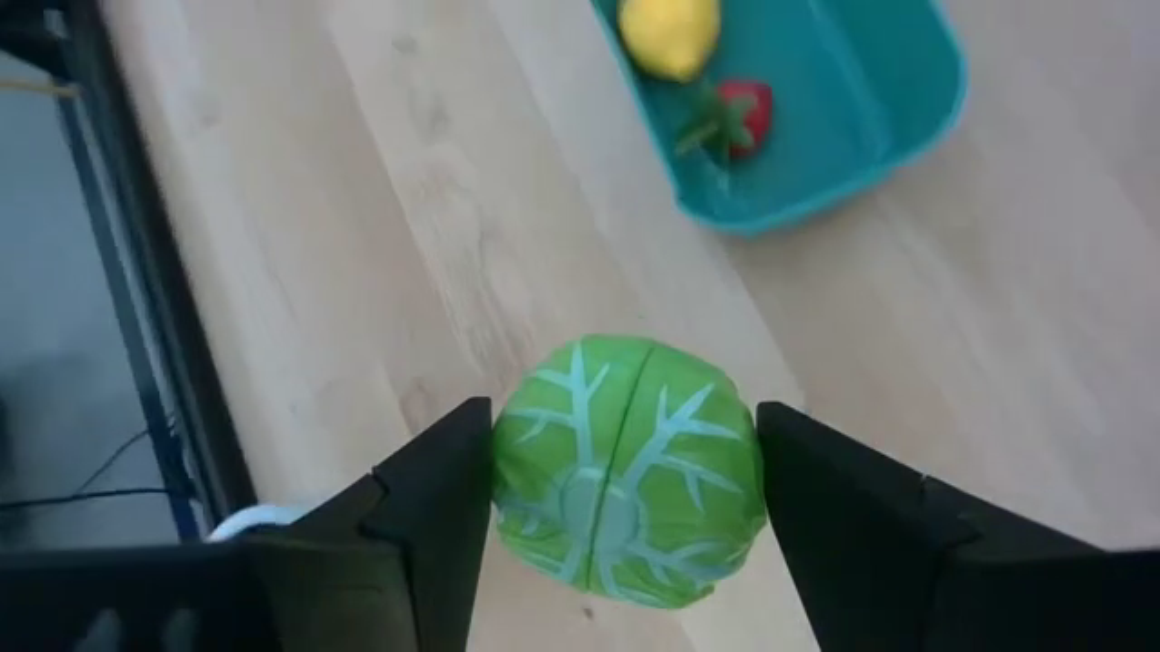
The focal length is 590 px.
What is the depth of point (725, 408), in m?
0.097
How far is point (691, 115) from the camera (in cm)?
26.8
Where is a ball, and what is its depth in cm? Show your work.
Location: (629, 504)
Edge pixels: (628, 337), (628, 600)
Apparent size = 600 - 337 = 263 px
Real size: about 4.4 cm
Distance = focal length * real size / apparent size = 590 * 4.4 / 263 = 9.9 cm
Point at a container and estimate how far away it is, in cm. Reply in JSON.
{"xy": [860, 64], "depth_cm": 25.0}
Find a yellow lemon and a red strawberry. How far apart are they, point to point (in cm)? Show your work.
Yellow lemon: pixel (671, 28), depth: about 24.2 cm
Red strawberry: pixel (727, 129), depth: about 24.8 cm
Gap in the image plane: about 4.7 cm
Depth gap = 24.8 - 24.2 = 0.6 cm
Total distance = sqrt(gap in the image plane^2 + depth gap^2) = sqrt(4.7^2 + 0.6^2) = 4.7 cm
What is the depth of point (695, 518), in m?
0.090
